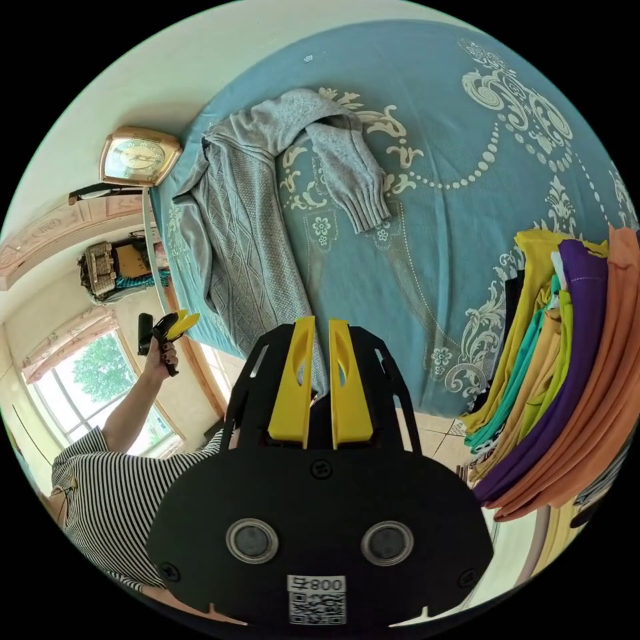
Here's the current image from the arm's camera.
<question>Need the farther of point (258, 289) and point (329, 186) from the camera.
Options: point (258, 289) | point (329, 186)</question>
<answer>point (258, 289)</answer>
<question>From the camera, how far is point (286, 405)?
Options: 0.05 m | 0.03 m | 0.07 m | 0.10 m</question>
<answer>0.07 m</answer>
<question>Is it the case that point (327, 303) lies farther from the camera than point (359, 253)?
Options: Yes | No</question>
<answer>Yes</answer>
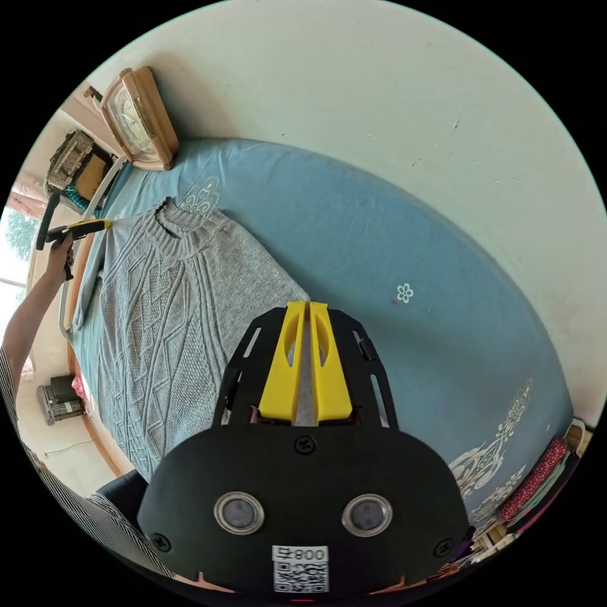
<question>Need the farther of point (324, 400) and point (370, 263) from the camera.
Options: point (370, 263) | point (324, 400)</question>
<answer>point (370, 263)</answer>
<question>From the camera, how far is point (268, 398)?
Options: 0.06 m | 0.34 m | 0.19 m | 0.11 m</question>
<answer>0.06 m</answer>
<question>Is it the case that point (445, 224) lies farther from the camera than point (286, 151)?
Options: No | Yes</question>
<answer>No</answer>
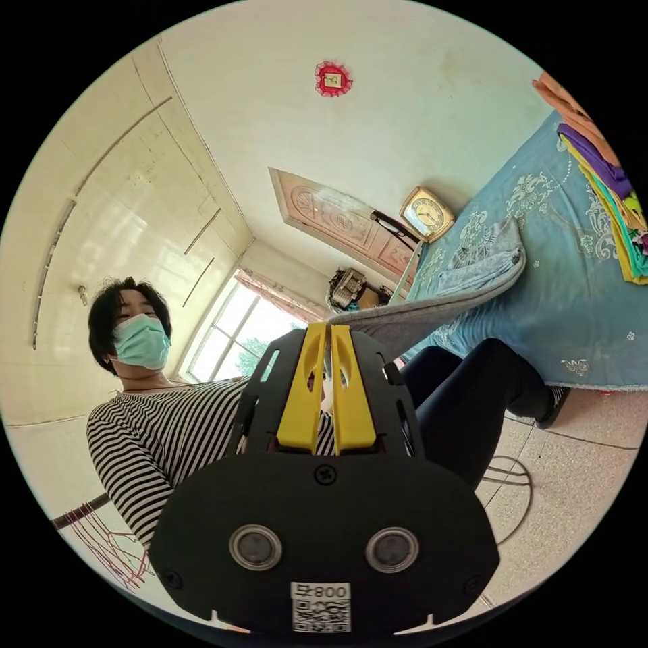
<question>Need the farther of point (203, 317) and point (362, 237) from the camera.
Options: point (203, 317) | point (362, 237)</question>
<answer>point (203, 317)</answer>
<question>From the camera, how far is point (235, 364)?
Options: 3.60 m | 6.75 m | 1.92 m</question>
<answer>3.60 m</answer>
<question>Is it the case that point (256, 331) lies farther from the camera than point (274, 187)?
Options: No | Yes</question>
<answer>Yes</answer>
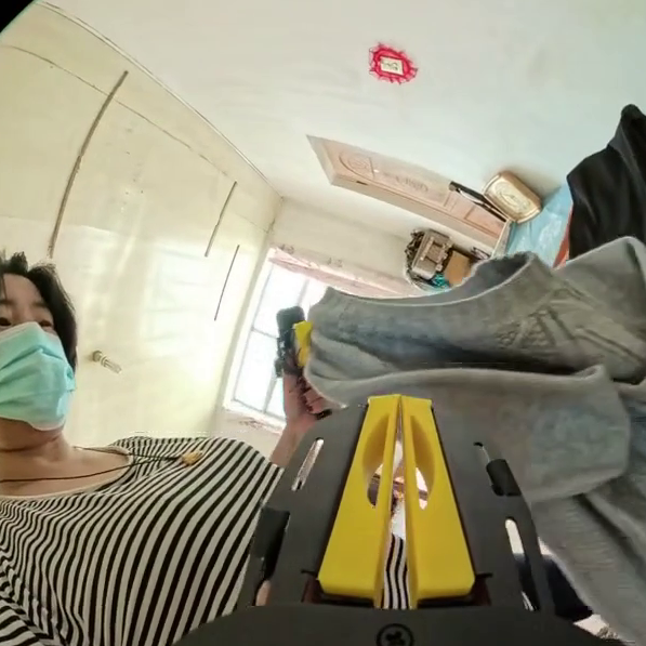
<question>Need the farther of point (323, 281) and point (340, 550) from the camera.
Options: point (340, 550) | point (323, 281)</question>
<answer>point (323, 281)</answer>
<question>From the camera, how far is point (381, 636)?
Options: 0.02 m | 0.01 m | 0.03 m</question>
<answer>0.03 m</answer>
<question>Is it the case that point (400, 289) lies farther from the camera than point (443, 632)?
Options: Yes | No</question>
<answer>Yes</answer>
